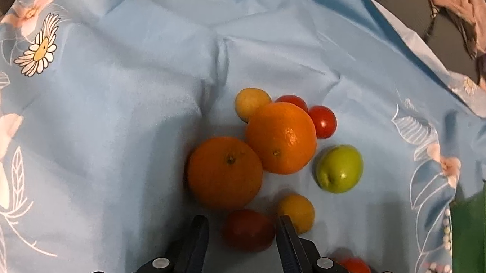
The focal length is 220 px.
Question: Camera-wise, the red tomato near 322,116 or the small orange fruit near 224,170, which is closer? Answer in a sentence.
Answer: In the comparison between the red tomato near 322,116 and the small orange fruit near 224,170, the closer to the camera is the small orange fruit.

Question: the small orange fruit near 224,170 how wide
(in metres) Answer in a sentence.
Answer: For the small orange fruit near 224,170, the width is 0.04 metres.

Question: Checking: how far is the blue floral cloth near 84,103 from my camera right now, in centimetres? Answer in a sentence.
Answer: The blue floral cloth near 84,103 has a depth from the camera of 12 centimetres.

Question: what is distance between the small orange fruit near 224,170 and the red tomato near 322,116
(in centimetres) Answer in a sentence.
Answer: The distance of the small orange fruit near 224,170 from the red tomato near 322,116 is about 10 centimetres.

